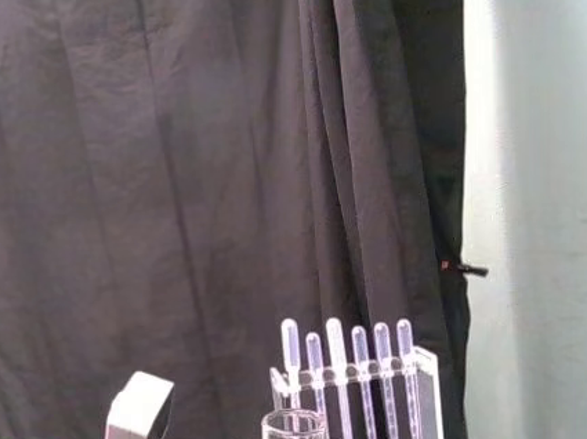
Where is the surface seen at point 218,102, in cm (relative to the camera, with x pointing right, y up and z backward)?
(-16.5, 25.4, -121.1)

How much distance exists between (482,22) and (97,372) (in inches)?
46.15

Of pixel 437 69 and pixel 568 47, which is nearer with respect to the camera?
pixel 568 47

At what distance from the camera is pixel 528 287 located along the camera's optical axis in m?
1.156

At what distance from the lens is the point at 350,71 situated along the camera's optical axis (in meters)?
0.901

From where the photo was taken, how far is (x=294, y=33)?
116.2 centimetres

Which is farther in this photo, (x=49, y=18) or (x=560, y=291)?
(x=49, y=18)

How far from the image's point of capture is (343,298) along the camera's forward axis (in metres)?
1.030

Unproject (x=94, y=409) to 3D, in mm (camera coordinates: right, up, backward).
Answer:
(-481, -459, -1251)

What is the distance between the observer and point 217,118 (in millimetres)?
1211

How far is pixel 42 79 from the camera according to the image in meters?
1.266

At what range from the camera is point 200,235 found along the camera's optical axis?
1.217m

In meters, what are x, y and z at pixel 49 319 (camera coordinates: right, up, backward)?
(-0.594, -0.242, -1.266)

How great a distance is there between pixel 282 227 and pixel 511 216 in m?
0.489

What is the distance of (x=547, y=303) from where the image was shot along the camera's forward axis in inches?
42.87

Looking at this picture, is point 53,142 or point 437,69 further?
point 53,142

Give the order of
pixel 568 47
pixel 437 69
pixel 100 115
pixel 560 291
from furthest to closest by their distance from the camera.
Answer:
pixel 100 115 → pixel 437 69 → pixel 560 291 → pixel 568 47

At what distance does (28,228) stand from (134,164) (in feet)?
1.030

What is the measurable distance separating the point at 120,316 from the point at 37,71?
0.609 meters

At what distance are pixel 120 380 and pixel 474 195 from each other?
3.161ft

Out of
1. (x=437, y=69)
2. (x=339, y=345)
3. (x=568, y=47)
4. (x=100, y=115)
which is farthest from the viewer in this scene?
(x=100, y=115)

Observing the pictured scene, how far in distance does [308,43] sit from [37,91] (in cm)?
66.6

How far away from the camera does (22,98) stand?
127.3cm
